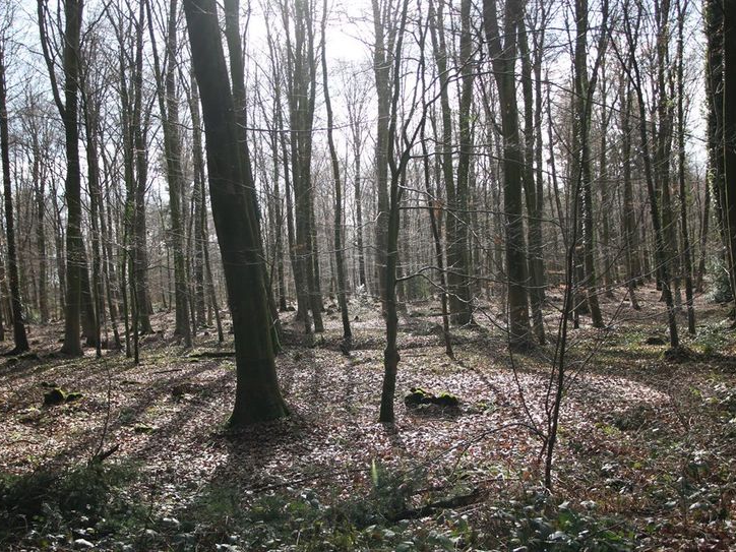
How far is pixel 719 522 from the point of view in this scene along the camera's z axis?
148 inches

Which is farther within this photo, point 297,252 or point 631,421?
point 297,252

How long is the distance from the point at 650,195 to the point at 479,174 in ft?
57.5

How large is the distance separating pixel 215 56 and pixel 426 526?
279 inches

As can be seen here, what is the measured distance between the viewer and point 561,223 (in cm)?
474

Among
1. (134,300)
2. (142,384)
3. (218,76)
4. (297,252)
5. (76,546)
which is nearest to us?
(76,546)

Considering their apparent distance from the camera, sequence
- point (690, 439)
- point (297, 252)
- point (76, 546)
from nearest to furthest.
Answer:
point (76, 546) < point (690, 439) < point (297, 252)

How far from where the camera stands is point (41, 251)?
25.1 meters

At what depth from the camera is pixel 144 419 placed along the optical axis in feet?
29.2

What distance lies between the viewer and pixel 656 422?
658 cm

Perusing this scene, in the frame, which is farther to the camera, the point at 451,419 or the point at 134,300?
the point at 134,300

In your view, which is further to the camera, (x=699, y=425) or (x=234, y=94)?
(x=234, y=94)

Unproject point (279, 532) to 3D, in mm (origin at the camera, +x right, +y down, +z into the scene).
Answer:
(-732, 2103, 4338)

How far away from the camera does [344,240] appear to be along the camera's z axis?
20920mm

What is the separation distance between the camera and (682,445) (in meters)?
5.26

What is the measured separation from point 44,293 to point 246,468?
101ft

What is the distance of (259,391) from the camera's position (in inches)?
315

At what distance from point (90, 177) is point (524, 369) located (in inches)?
489

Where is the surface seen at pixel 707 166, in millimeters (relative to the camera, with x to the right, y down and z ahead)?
(7551, -2449, 12024)

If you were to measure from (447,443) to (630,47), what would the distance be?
20.8ft

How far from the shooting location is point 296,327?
865 inches

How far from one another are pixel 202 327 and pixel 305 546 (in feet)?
79.2

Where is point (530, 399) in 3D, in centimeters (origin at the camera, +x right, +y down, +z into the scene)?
(266, 202, 880)
